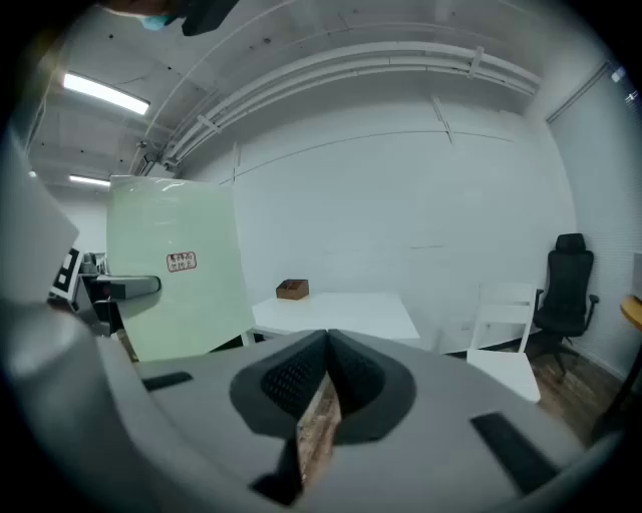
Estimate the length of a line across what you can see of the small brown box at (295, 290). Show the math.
True size: about 23.5 cm
Opposite edges: (276, 290), (308, 290)
Size in the image = 308 - 276 = 32 px
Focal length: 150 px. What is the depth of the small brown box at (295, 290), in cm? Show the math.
Distance from the camera = focal length * true size / size in the image = 150 * 23.5 / 32 = 110.2 cm
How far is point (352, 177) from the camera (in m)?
1.258
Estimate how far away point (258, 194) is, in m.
1.597
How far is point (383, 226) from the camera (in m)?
1.193
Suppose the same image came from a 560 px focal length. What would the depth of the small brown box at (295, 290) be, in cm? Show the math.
Distance from the camera = focal length * true size / size in the image = 560 * 23.5 / 32 = 411.2 cm
